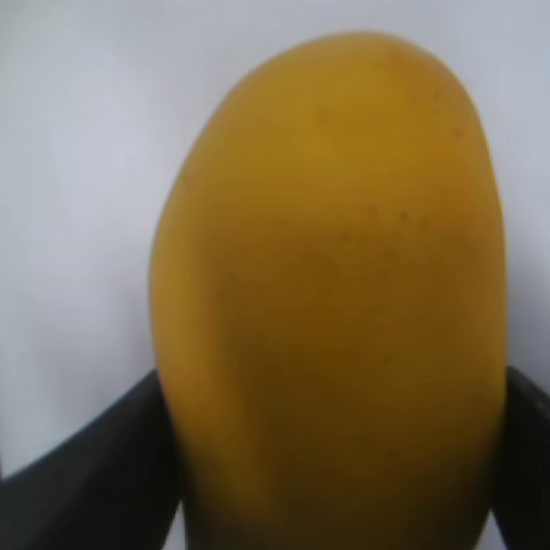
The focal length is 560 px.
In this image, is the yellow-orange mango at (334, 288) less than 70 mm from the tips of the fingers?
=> Yes.
